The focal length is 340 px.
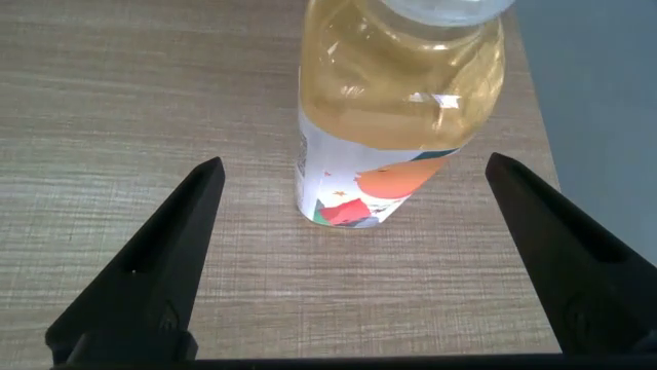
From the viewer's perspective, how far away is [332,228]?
0.726 feet

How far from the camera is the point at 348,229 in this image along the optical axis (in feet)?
0.727

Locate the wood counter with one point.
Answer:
(123, 104)
